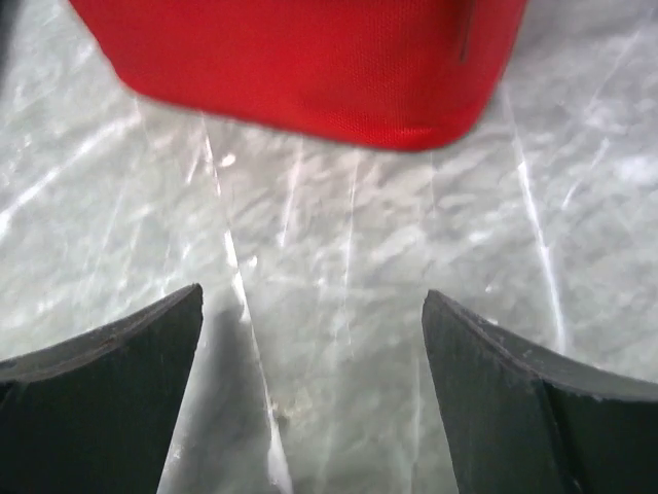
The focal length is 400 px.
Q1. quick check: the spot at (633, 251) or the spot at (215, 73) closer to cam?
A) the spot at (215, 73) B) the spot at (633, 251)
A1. B

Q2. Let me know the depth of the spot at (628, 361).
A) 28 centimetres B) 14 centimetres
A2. B

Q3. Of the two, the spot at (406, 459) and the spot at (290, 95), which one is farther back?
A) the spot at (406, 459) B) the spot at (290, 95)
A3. B

